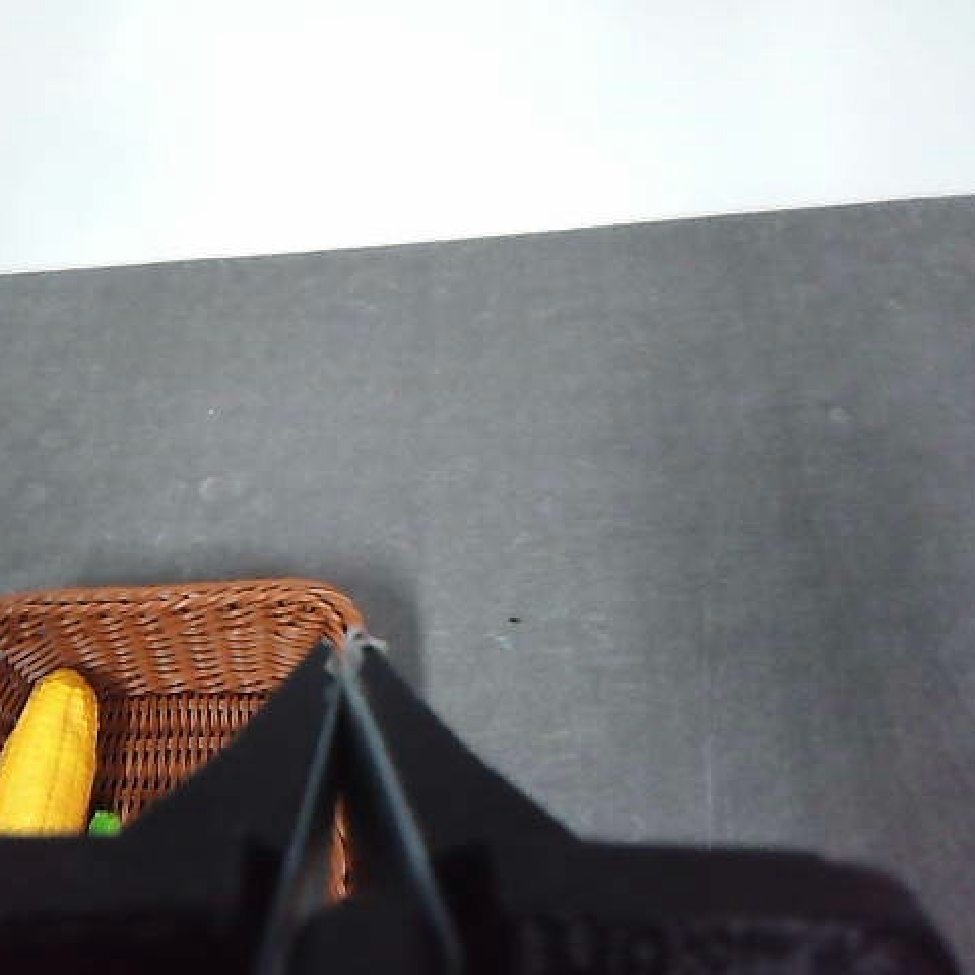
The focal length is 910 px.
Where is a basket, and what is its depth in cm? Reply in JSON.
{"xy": [181, 661], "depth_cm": 44.3}
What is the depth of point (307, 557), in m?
0.495
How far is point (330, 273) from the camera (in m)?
0.617
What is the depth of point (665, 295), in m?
0.572
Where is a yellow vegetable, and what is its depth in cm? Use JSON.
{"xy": [41, 791], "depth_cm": 38.6}
